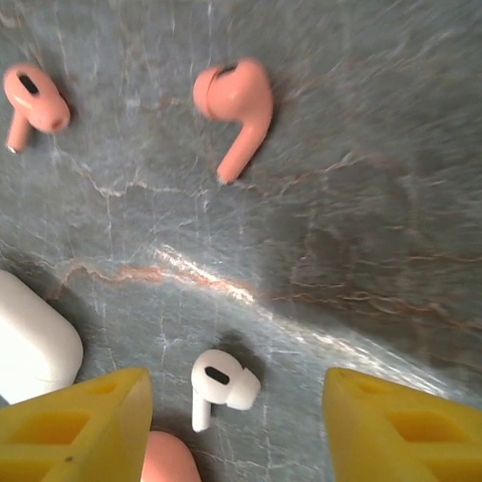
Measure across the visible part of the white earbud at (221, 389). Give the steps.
True size ≈ 2.0 cm
Opposite edges: (193, 390), (259, 389)
Size in the image = √((259 − 193)² + (390 − 389)²) = 66 px
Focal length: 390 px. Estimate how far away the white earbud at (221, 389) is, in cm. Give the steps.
Depth = focal length × true size / size in the image = 390 × 2.0 / 66 = 11.8 cm
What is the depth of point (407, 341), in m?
0.10
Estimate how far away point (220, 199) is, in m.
0.12
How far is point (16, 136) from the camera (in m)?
0.14
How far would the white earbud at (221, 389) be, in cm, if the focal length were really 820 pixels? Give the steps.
Depth = focal length × true size / size in the image = 820 × 2.0 / 66 = 24.8 cm
